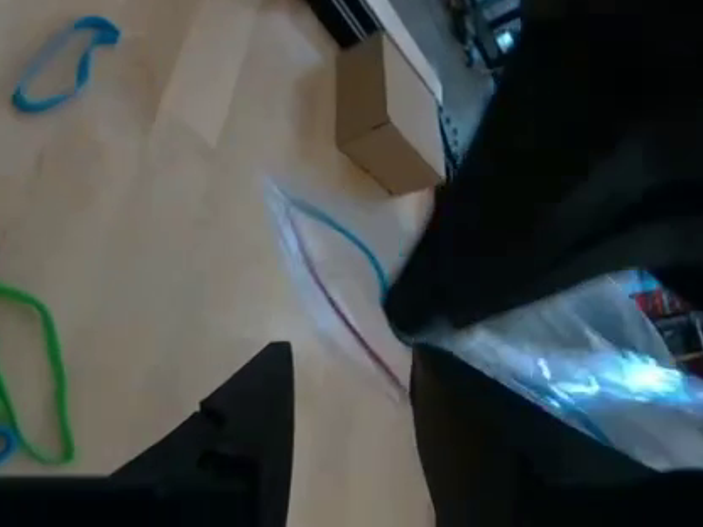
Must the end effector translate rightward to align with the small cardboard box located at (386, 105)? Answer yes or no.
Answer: Yes
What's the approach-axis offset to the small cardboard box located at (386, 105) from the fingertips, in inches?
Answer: 14.8
